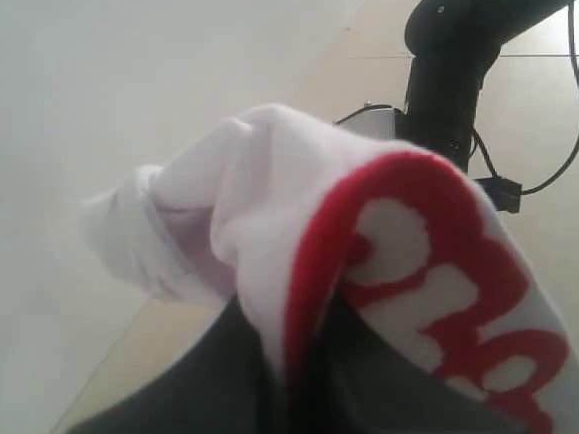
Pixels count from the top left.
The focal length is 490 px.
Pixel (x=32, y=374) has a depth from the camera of 631 mm.
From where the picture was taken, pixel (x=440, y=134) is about 472 mm away.
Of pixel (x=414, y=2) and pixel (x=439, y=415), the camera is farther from pixel (x=414, y=2).
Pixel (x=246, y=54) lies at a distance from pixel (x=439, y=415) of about 852 mm.
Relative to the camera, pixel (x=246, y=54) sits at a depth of 854 mm.
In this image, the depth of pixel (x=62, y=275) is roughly 635 mm.
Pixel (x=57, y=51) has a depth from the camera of 576 mm.
